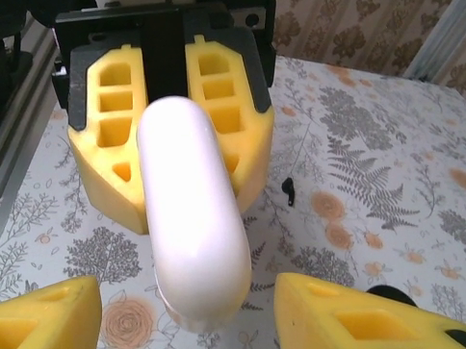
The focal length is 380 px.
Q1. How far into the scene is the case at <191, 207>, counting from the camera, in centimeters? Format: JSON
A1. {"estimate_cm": 8.6}

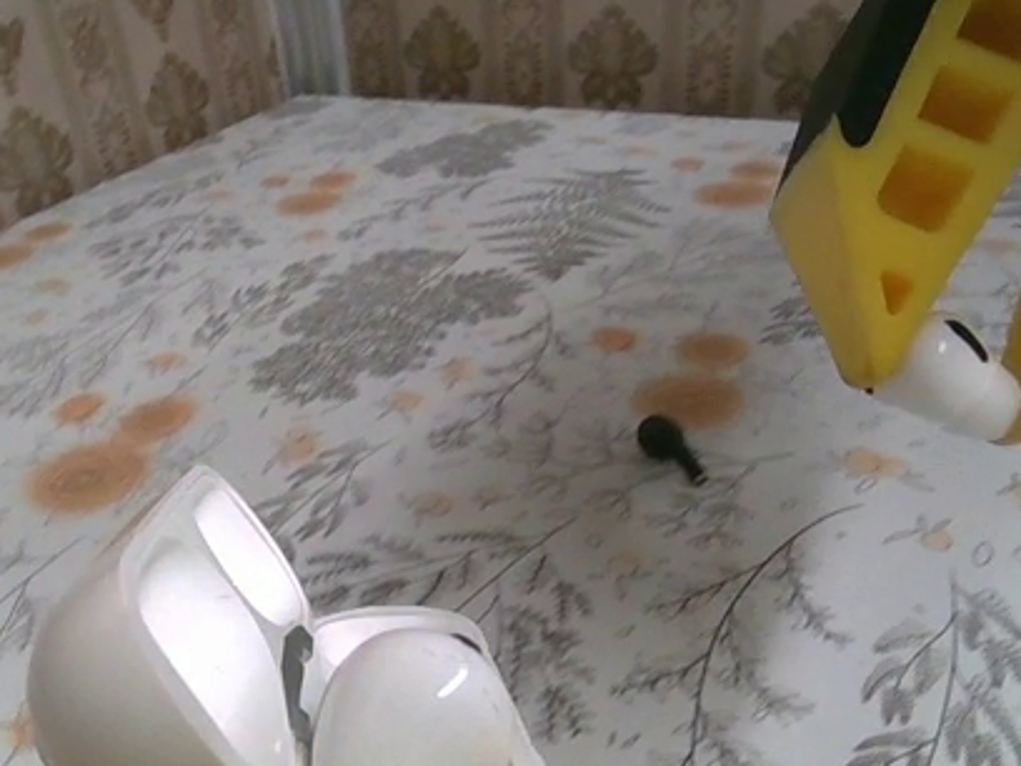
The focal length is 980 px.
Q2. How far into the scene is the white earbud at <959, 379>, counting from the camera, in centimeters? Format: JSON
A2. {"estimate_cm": 14.5}

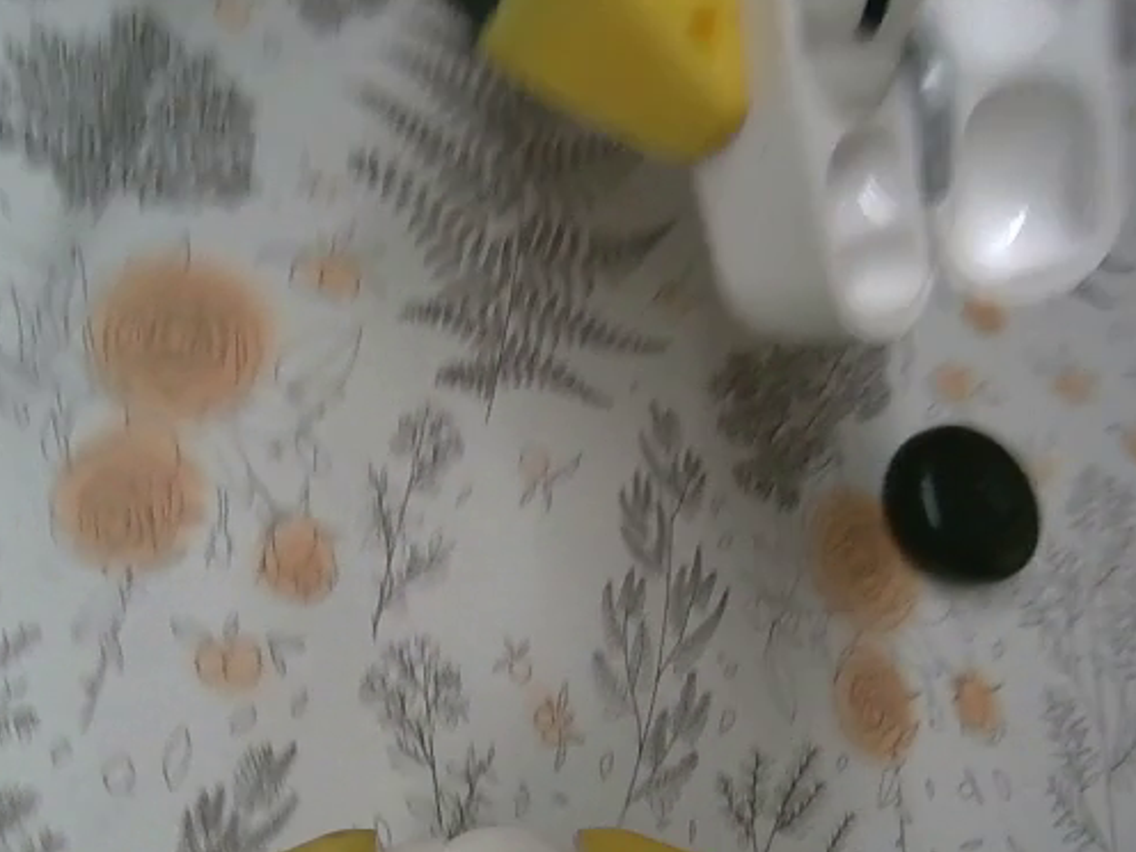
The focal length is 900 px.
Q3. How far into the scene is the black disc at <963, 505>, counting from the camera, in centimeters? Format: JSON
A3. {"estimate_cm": 25.0}

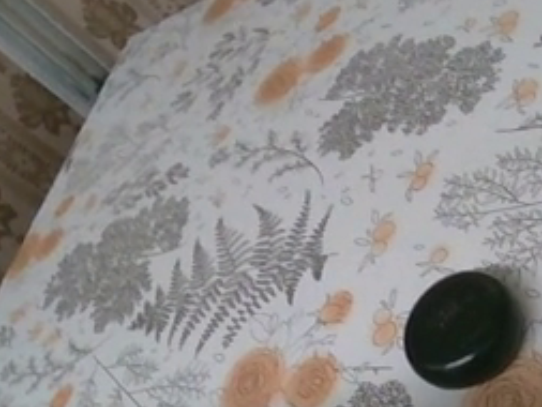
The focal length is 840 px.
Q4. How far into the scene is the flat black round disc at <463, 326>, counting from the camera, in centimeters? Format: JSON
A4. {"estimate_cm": 31.9}

